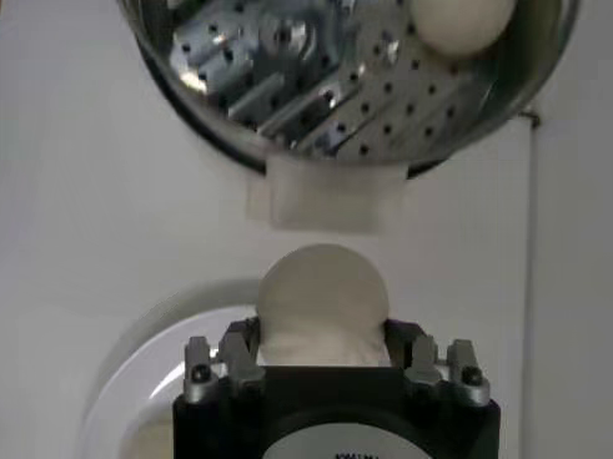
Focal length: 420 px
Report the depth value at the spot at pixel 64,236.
40.6 centimeters
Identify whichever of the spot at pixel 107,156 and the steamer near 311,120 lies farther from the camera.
the spot at pixel 107,156
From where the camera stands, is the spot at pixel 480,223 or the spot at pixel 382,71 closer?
the spot at pixel 382,71
